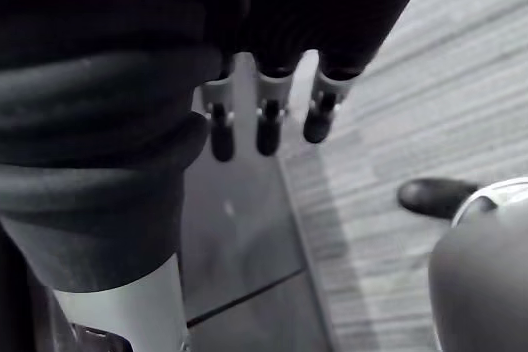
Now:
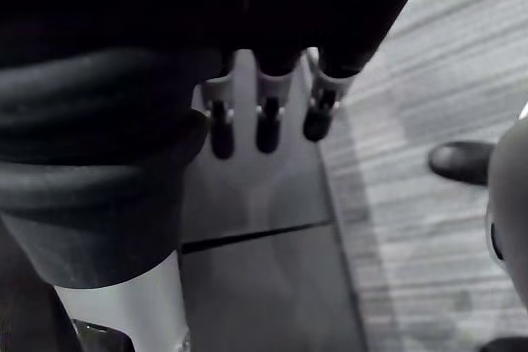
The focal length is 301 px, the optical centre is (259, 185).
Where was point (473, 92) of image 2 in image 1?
[434, 132]
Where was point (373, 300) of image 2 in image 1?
[357, 335]
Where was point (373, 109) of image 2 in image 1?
[344, 148]
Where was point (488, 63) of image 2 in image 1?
[445, 105]
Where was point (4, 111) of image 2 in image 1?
on the gripper
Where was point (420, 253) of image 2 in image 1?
[398, 286]
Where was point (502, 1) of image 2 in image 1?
[453, 48]
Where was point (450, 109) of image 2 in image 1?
[414, 148]
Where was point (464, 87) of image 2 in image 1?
[425, 127]
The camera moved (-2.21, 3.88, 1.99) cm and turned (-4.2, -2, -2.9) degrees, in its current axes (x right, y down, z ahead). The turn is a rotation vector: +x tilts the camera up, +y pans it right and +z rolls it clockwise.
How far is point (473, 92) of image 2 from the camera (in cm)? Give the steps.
Same point in image 1: (434, 132)
Lens distortion: small
Without the rotation = (434, 132) rotated by (4.2, 2, 2.9) degrees = (454, 117)
Disparity in y = 117 − 92 = 25 px
Pixels from centre = 117 − 185 = -68 px
Depth = (focal length × move down − pixels from centre × move ahead) ÷ disparity = (301 × 3.88 − (-68) × 1.99) ÷ 25 = (1167.88 − (-135.32)) ÷ 25 = 1303.2 ÷ 25 = 52.1 cm
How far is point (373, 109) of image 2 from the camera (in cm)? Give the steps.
Same point in image 1: (344, 148)
Lens distortion: small
Without the rotation = (344, 148) rotated by (4.2, 2, 2.9) degrees = (359, 130)
Disparity in y = 130 − 109 = 21 px
Pixels from centre = 130 − 185 = -55 px
Depth = (focal length × move down − pixels from centre × move ahead) ÷ disparity = (301 × 3.88 − (-55) × 1.99) ÷ 21 = (1167.88 − (-109.45)) ÷ 21 = 1277.33 ÷ 21 = 60.8 cm
